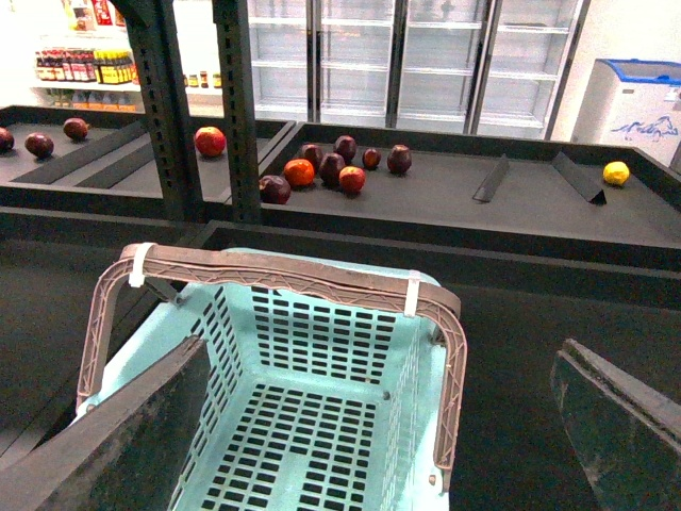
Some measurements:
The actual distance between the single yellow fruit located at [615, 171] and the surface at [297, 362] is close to 121.3 cm.
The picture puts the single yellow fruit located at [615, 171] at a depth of 129.3 cm.
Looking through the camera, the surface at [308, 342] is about 58.1 cm away.
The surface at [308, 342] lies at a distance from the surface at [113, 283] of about 29.5 cm.
